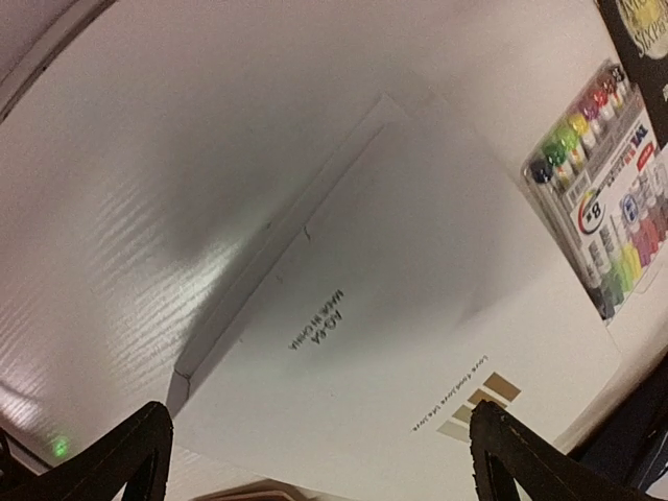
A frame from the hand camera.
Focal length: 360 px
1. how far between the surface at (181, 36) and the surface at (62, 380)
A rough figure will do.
18 cm
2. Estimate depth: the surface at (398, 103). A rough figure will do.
13 cm
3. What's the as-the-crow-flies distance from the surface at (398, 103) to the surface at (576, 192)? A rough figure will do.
11 cm
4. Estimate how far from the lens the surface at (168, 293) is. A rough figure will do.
14 cm
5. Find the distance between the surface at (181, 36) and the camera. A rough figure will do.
11 cm
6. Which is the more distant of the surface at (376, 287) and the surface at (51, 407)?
the surface at (51, 407)
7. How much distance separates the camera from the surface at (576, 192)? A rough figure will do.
15 cm
